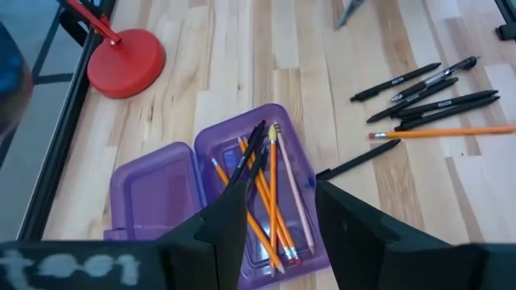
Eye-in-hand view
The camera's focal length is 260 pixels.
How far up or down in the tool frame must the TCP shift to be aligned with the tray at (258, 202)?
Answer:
13.5 cm down
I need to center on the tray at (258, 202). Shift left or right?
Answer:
left
